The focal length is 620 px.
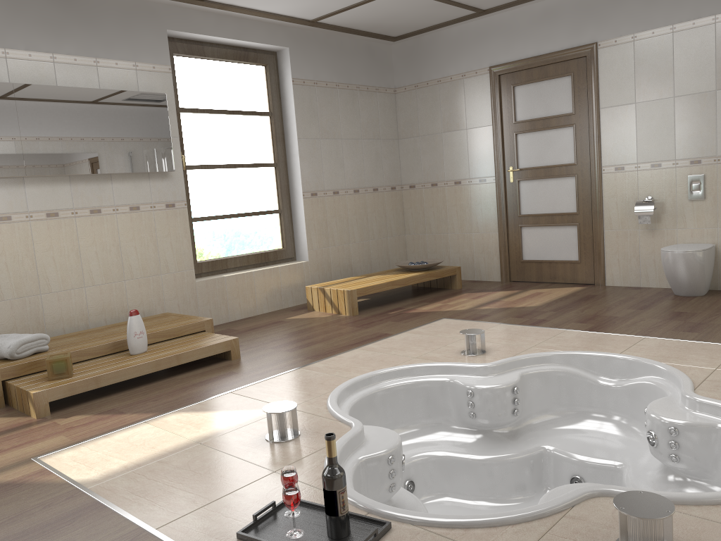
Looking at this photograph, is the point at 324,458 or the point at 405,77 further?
the point at 405,77

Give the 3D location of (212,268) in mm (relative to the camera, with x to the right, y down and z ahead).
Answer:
(-1296, -15, 5461)

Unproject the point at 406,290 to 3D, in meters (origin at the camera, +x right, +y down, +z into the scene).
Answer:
(0.47, 0.20, 6.32)

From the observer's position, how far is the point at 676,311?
441 centimetres

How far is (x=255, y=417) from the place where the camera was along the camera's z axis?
9.69 ft

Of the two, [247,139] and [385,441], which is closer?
[385,441]

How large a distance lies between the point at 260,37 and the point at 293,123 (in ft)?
2.67

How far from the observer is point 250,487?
87.7 inches

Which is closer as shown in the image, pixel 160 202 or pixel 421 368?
pixel 421 368

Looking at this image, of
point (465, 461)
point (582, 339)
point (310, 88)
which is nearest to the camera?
point (465, 461)

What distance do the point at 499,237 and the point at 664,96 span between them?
6.40ft

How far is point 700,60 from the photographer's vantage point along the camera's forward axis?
488cm

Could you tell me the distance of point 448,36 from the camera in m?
6.39

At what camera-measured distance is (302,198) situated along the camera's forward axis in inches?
236

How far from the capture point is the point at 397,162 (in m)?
7.02

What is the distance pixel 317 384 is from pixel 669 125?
12.2 feet

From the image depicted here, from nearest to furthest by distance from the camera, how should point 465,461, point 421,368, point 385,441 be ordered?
point 385,441 → point 465,461 → point 421,368

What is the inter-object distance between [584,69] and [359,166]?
2346 mm

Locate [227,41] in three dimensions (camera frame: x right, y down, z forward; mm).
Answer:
(-1152, -1989, 5420)

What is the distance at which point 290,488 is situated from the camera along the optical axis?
1882 mm

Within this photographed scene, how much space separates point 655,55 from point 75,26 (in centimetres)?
447

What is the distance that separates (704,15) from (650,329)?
8.59 feet

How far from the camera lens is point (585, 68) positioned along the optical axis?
5510mm
